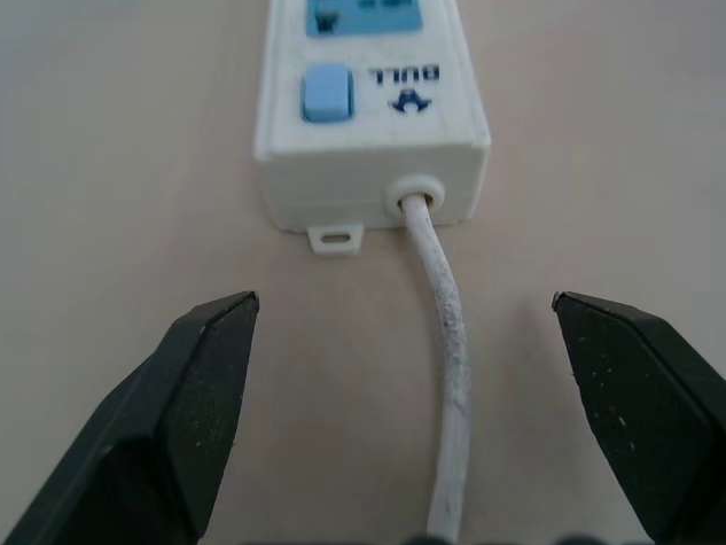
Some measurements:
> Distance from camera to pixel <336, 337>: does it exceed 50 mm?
yes
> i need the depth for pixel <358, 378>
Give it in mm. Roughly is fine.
110
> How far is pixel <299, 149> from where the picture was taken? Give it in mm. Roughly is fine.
109
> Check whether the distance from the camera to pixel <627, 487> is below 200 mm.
yes
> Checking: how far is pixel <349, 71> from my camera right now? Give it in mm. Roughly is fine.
122
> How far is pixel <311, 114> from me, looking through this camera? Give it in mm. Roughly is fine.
112
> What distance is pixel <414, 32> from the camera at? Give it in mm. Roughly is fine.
130
